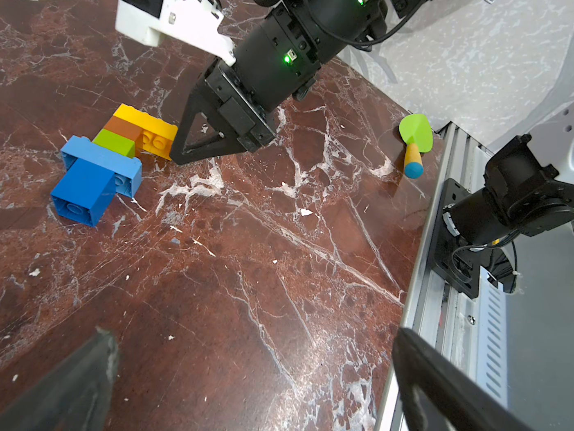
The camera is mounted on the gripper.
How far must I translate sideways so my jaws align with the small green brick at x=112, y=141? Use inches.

Looks like 5.3in left.

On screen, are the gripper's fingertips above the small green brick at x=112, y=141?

No.

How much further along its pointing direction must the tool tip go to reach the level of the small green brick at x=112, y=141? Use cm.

18.7cm.

